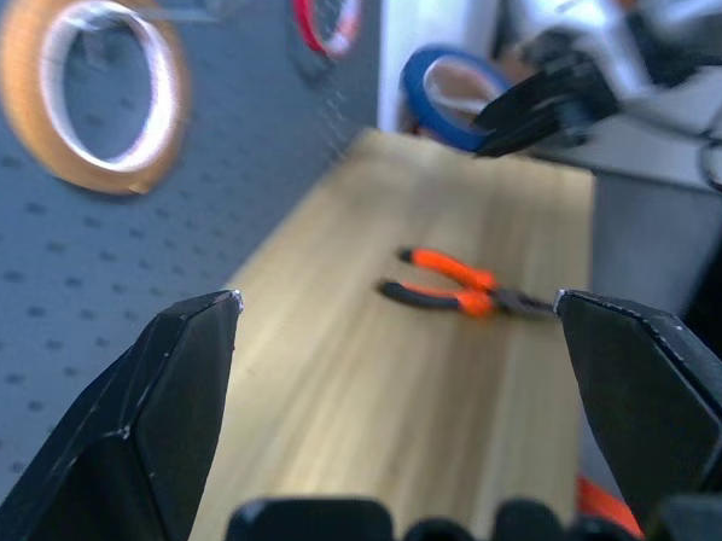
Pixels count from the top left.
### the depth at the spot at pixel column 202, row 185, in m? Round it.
The estimated depth of the spot at pixel column 202, row 185 from the camera is 0.33 meters.

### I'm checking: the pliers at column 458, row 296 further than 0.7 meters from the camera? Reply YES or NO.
NO.

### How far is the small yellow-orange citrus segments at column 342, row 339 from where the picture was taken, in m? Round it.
I'd need a view that shows the small yellow-orange citrus segments, and this one doesn't.

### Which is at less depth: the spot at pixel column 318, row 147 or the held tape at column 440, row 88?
Checking the spot at pixel column 318, row 147 against the held tape at column 440, row 88, the one with less depth is the held tape at column 440, row 88.

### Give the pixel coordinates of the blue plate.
The camera can't see the blue plate from here.

